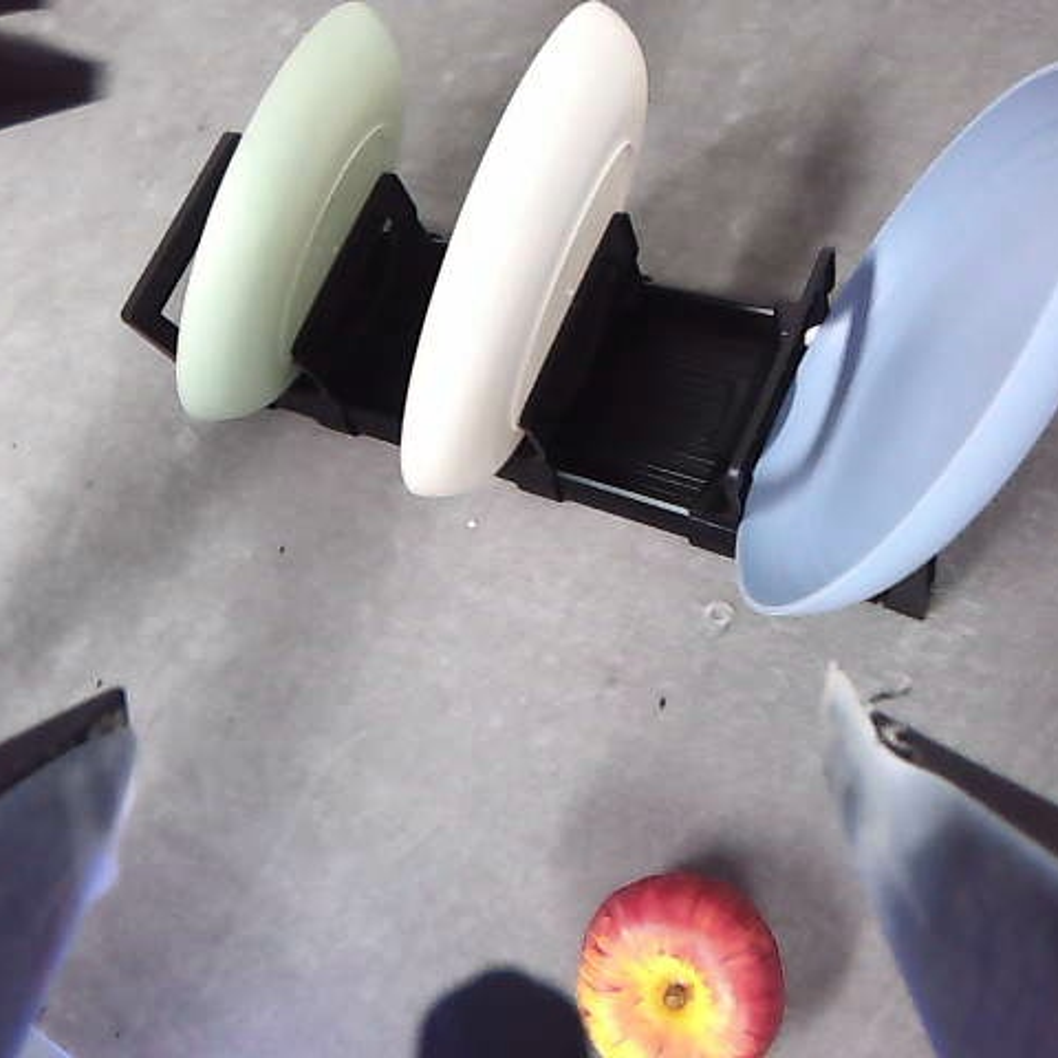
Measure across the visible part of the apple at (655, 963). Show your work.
Physical span ≈ 6.6 cm
Edge pixels: (580, 963), (781, 963)
Span in the image = 781 - 580 = 201 px
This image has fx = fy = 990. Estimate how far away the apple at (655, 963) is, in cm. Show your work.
Distance = focal length × physical span / span in the image = 990 × 6.6 / 201 = 32.5 cm
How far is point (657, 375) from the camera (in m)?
0.469
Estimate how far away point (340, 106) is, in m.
0.404
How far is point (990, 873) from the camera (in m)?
0.095
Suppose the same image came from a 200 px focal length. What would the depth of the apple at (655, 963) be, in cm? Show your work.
Distance = focal length × physical span / span in the image = 200 × 6.6 / 201 = 6.6 cm
